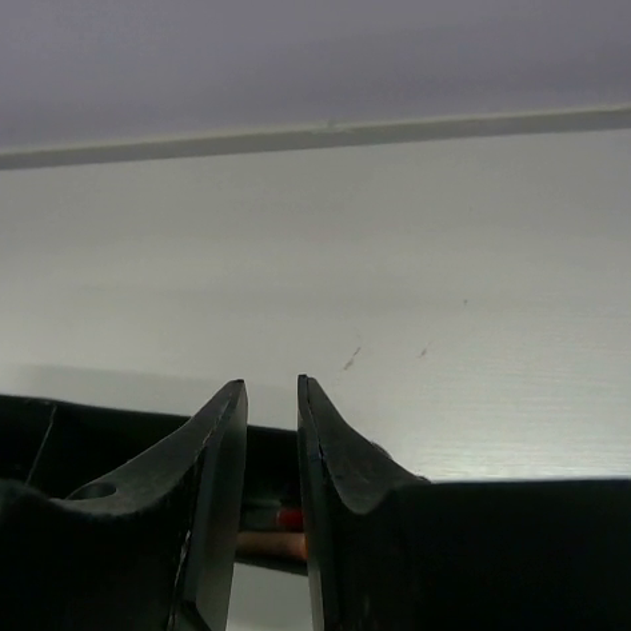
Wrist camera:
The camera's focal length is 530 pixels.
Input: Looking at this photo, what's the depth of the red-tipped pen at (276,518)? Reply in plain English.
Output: That's 27 cm.
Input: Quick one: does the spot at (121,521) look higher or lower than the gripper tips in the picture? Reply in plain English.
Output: In the picture, the spot at (121,521) appears lower than the gripper tips.
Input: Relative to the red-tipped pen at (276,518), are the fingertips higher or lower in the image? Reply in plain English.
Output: The fingertips are higher in the image.
